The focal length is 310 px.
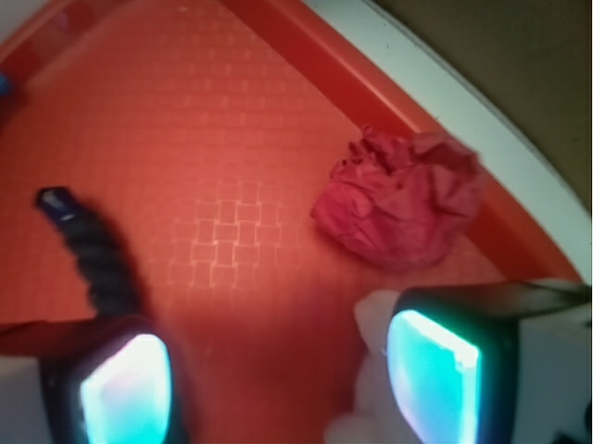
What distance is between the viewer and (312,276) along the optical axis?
121 mm

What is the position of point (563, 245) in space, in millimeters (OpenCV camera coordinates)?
(131, 9, 130)

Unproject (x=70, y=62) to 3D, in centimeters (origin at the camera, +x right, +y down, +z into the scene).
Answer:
(-10.1, -7.9, 13.6)

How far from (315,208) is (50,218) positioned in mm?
95

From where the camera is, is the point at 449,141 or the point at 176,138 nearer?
the point at 449,141

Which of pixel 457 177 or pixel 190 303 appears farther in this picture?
pixel 190 303

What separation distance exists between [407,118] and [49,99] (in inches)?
6.24

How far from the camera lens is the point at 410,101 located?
0.12 m

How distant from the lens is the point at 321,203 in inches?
3.70

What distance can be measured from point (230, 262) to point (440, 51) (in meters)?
0.14

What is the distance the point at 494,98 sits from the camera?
13.5 centimetres

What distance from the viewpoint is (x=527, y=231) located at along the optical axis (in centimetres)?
10.6

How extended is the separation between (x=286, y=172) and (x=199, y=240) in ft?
0.15

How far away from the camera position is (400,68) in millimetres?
140

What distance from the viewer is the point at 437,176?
0.08m

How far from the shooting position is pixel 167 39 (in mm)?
139

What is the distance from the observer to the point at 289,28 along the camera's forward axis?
0.416 ft

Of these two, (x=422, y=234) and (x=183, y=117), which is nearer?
(x=422, y=234)

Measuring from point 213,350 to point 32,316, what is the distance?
0.08 m

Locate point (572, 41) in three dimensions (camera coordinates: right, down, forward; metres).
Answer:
(0.103, -0.066, 0.091)

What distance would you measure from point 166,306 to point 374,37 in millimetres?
155
